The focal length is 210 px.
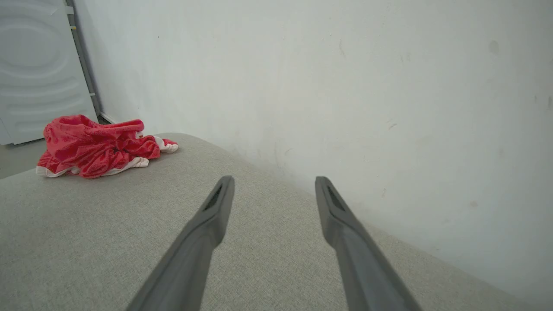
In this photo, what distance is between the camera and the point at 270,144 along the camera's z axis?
1.757 feet

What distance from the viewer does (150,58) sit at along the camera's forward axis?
2.492 feet

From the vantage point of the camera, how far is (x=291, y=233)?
27.0cm

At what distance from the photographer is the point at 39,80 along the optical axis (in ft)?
3.451

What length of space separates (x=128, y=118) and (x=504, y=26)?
4.628ft

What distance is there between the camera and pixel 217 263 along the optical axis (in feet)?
0.721

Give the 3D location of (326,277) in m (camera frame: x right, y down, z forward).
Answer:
(0.054, 0.128, 0.220)

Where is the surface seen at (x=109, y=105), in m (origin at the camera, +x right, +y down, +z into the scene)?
(-1.045, -0.310, 1.321)

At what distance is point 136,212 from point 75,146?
0.481 ft

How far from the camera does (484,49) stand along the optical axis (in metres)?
0.239

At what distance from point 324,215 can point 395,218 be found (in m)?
0.378

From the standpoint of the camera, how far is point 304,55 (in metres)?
0.392

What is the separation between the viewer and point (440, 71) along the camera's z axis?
10.82 inches

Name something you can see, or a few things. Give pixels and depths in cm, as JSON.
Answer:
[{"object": "garment", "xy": [94, 146], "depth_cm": 31.7}]

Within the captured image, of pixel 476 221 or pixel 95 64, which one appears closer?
pixel 476 221

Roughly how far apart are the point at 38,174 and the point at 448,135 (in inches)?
24.66

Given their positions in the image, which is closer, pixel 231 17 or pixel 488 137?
pixel 488 137

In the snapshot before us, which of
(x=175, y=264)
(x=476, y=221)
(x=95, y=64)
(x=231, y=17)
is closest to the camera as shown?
(x=175, y=264)
